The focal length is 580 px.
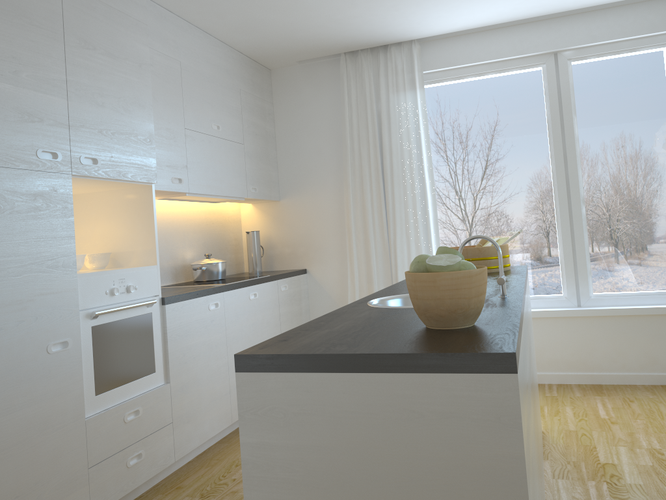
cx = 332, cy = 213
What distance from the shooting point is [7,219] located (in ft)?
7.07

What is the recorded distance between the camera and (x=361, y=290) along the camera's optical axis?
15.3 feet

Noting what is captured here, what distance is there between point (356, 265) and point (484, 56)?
1918 millimetres

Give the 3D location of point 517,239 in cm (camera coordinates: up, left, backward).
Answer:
(-20, -142, -444)

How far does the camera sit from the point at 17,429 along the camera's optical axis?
2121 millimetres

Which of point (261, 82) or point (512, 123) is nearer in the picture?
point (512, 123)

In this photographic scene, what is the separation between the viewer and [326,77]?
192 inches

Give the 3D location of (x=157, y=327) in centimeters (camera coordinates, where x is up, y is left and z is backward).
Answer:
(-59, 91, -297)

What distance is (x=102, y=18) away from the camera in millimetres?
2747

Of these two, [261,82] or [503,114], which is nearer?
[503,114]

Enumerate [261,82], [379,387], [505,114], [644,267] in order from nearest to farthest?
[379,387] < [644,267] < [505,114] < [261,82]

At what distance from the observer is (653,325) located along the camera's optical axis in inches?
159

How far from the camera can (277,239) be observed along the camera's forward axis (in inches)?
197

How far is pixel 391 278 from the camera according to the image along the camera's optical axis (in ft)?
15.0

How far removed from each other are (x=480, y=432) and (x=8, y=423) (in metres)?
1.79

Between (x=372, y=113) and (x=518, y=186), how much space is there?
1276mm

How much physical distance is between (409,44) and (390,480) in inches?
156

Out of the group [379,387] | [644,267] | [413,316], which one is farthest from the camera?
[644,267]

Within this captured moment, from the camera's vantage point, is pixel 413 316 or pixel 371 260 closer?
pixel 413 316

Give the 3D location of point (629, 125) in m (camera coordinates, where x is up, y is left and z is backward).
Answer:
(0.64, -2.17, -4.20)

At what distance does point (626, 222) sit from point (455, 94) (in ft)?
5.23

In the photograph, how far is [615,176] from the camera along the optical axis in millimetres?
4222

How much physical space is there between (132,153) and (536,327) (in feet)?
10.2
